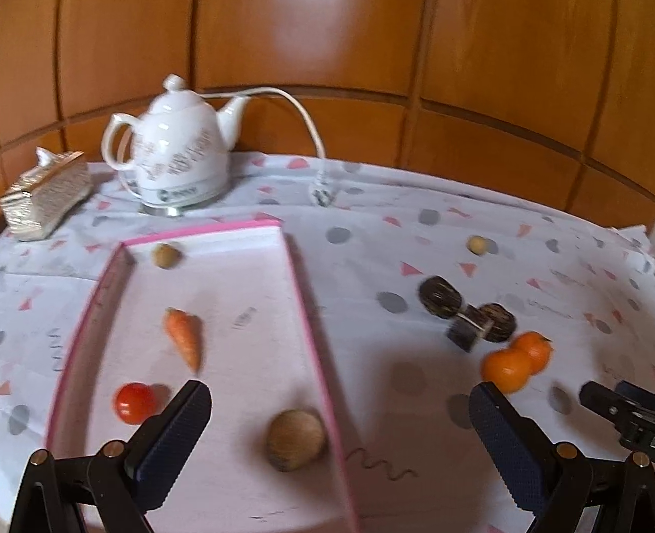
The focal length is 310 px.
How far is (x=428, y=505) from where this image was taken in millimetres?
136

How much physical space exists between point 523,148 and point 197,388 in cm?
61.4

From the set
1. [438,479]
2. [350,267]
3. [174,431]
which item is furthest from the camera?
[350,267]

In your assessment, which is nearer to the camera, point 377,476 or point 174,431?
point 174,431

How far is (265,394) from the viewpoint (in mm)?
195

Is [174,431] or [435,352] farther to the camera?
[435,352]

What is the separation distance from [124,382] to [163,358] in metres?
0.039

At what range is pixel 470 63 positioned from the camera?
1.290 ft

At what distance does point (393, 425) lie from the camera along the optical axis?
0.599 ft

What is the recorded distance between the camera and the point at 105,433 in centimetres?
15.0

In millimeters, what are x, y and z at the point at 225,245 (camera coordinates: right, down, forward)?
(-112, -24, 326)

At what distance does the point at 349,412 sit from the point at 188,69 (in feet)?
1.891

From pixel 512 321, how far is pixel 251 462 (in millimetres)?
246

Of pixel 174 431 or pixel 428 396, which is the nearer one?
pixel 174 431

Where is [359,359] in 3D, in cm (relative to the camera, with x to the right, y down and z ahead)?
(2.4, 7.0, 22.7)

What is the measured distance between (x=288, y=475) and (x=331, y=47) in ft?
1.767

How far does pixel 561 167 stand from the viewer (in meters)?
0.470

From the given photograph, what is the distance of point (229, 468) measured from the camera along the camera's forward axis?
149 mm

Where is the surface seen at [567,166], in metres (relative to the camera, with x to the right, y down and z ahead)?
(0.479, -0.215, 0.465)

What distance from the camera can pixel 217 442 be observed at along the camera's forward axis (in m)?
0.162

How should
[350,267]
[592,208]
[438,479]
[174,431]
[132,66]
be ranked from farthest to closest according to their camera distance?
[592,208] → [132,66] → [350,267] → [438,479] → [174,431]

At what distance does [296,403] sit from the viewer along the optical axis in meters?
0.191

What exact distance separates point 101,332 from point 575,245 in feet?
2.197
